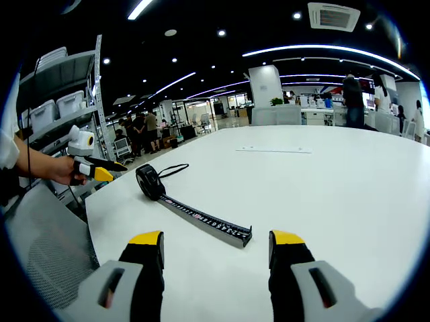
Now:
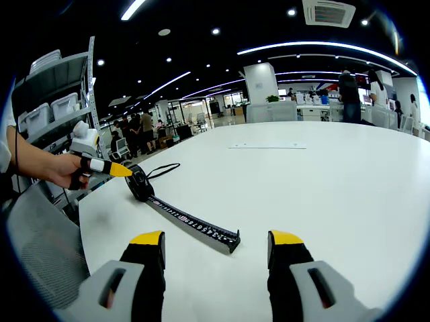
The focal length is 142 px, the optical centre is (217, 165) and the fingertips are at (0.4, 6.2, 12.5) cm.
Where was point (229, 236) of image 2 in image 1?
[243, 232]
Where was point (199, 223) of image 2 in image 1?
[213, 220]
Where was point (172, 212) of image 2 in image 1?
[186, 211]
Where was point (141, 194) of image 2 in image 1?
[153, 193]
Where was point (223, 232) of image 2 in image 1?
[236, 228]
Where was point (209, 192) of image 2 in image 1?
[220, 192]
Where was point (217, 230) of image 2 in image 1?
[231, 226]
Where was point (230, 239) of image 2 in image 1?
[243, 234]
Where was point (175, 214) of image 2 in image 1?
[189, 212]
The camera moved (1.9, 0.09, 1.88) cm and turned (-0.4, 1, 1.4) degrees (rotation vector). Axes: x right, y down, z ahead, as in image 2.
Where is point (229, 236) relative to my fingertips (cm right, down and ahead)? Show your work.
Match in image 1: (243, 232)
Lens distortion: too large to triangulate
Depth by eye ~ 16.3 cm
Right of the camera ~ 1.6 cm
Down from the camera ~ 9.0 cm
Offset = (right, down, depth) - fingertips = (1.6, 9.0, 16.3) - (0.4, 6.2, 12.5) = (1.2, 2.8, 3.8) cm
Between the fingers? no
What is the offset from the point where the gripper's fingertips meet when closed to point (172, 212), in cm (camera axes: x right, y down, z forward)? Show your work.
Match in image 1: (186, 211)
Lens distortion: too large to triangulate
Depth by eye ~ 23.9 cm
Right of the camera ~ -8.2 cm
Down from the camera ~ 8.6 cm
Offset = (right, down, depth) - fingertips = (-8.2, 8.6, 23.9) - (0.4, 6.2, 12.5) = (-8.6, 2.4, 11.4) cm
Between the fingers? no
